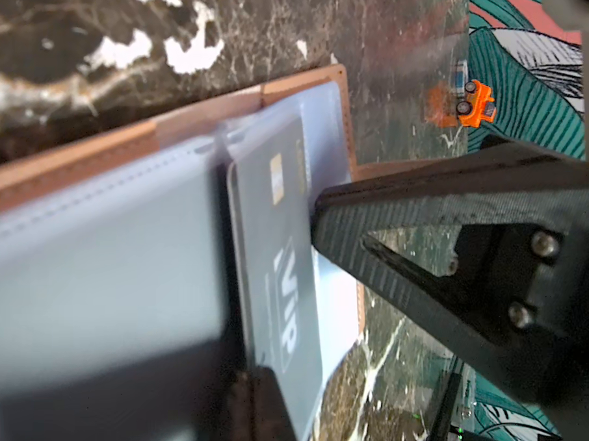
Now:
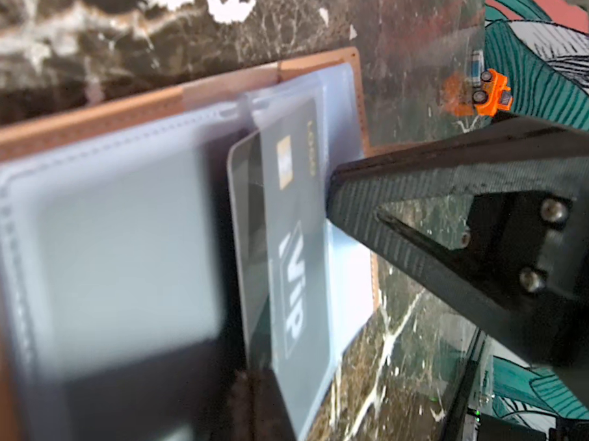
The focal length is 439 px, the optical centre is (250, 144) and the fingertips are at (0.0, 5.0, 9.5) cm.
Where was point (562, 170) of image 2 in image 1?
[555, 203]
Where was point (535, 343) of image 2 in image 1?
[523, 382]
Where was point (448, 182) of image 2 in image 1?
[437, 211]
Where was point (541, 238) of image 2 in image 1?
[531, 272]
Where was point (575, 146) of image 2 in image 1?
[567, 178]
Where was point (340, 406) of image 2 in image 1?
out of view
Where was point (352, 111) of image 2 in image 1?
[338, 131]
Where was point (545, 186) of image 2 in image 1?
[537, 219]
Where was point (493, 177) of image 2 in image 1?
[483, 208]
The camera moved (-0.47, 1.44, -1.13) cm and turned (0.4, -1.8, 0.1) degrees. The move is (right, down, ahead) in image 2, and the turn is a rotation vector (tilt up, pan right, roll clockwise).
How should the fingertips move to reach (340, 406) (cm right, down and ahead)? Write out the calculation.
Same point in image 1: out of view, so can't triangulate
Depth by eye ≈ 17.5 cm
Right of the camera ≈ 3.6 cm
Down from the camera ≈ 9.9 cm
Offset = (right, down, depth) − fingertips = (3.6, 9.9, 17.5) − (0.0, 5.0, 9.5) = (3.6, 4.9, 8.0) cm
Between the fingers? no
